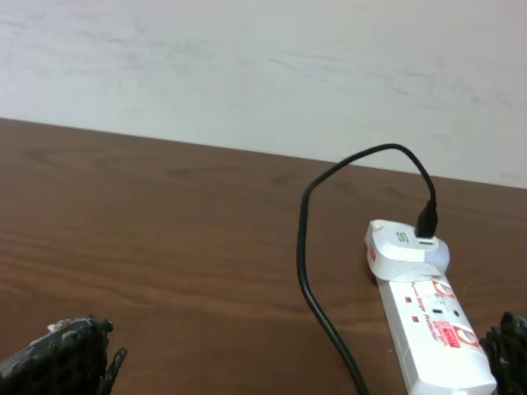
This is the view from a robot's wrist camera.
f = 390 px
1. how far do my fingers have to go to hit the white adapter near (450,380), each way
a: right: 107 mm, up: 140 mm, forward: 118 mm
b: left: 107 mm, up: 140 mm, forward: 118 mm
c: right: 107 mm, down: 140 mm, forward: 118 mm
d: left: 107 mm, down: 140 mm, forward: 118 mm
c
